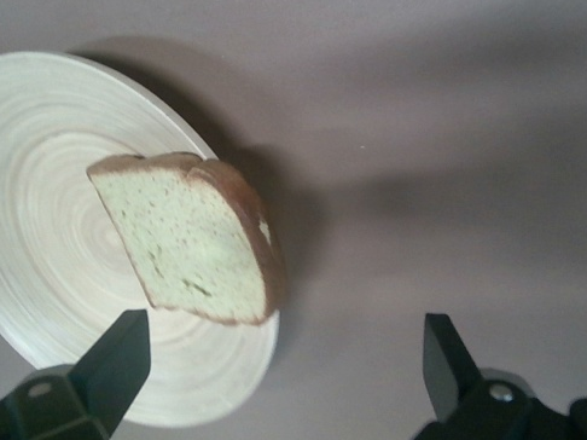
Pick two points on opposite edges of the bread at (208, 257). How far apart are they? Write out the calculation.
Real size ≈ 11.4 cm
Edges: (159, 156), (241, 323)
Apparent size = √((241 - 159)² + (323 - 156)²) = 186 px
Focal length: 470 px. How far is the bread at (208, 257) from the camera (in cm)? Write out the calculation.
Distance = focal length × real size / apparent size = 470 × 11.4 / 186 = 28.8 cm
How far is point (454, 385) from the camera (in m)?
0.114
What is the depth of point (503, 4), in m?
0.228
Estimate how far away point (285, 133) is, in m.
0.294
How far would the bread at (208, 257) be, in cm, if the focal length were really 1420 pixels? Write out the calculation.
Distance = focal length × real size / apparent size = 1420 × 11.4 / 186 = 87.0 cm
